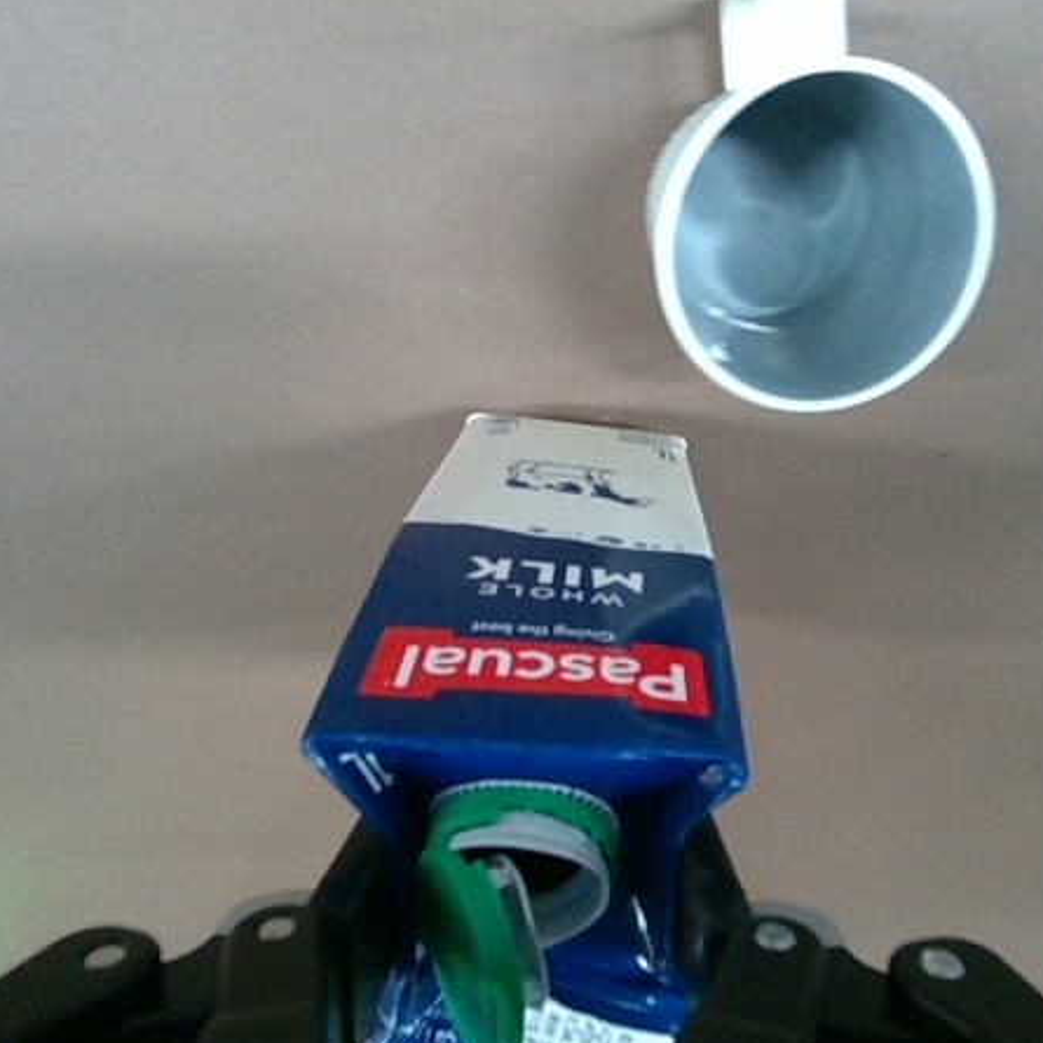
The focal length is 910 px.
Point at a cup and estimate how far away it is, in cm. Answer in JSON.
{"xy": [821, 202], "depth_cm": 28.8}
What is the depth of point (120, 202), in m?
0.301
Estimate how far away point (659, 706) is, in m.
0.141
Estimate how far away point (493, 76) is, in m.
0.285
